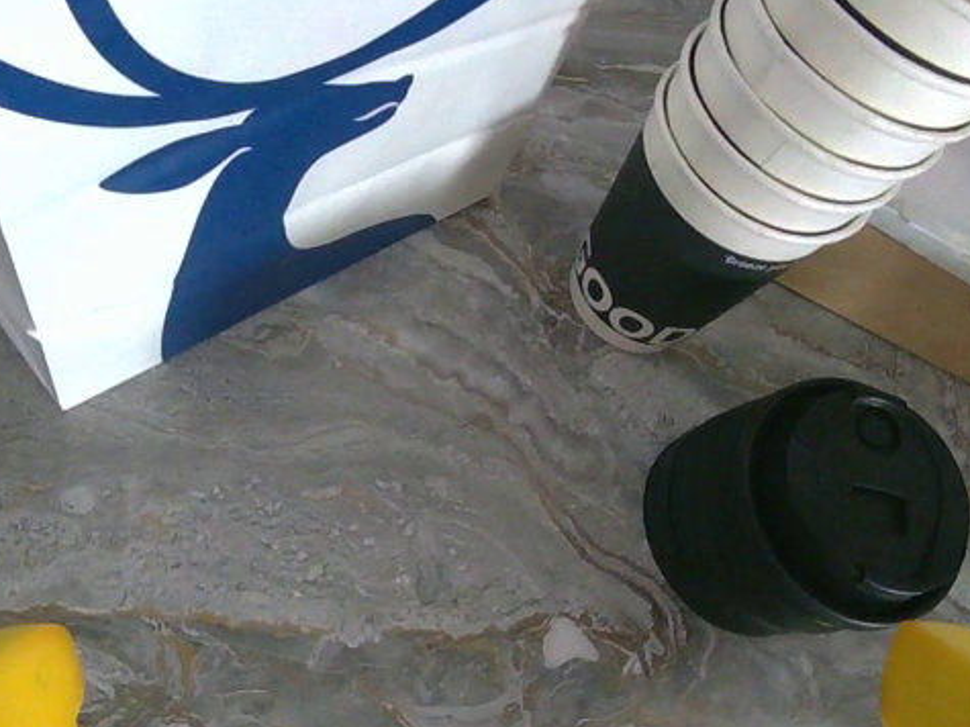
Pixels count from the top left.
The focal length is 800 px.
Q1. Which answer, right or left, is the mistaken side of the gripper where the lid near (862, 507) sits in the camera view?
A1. left

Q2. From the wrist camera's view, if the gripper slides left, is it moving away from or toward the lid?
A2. away from

